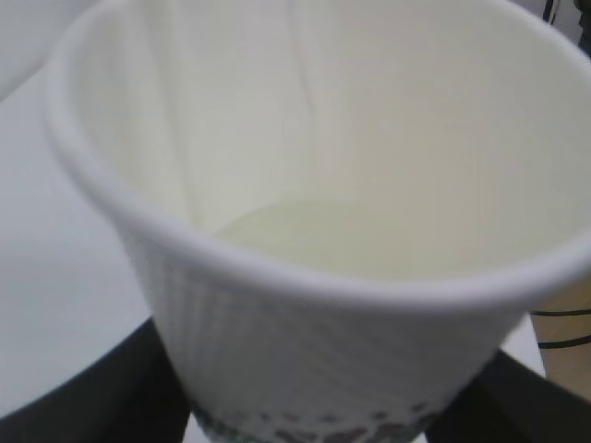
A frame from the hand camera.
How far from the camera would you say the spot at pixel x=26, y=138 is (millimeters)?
503
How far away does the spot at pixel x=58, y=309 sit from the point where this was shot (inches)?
13
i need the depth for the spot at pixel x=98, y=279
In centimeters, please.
35
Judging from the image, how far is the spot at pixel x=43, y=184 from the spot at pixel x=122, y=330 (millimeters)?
208
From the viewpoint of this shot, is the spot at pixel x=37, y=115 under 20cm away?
No.
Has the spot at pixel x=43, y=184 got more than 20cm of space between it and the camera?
Yes.
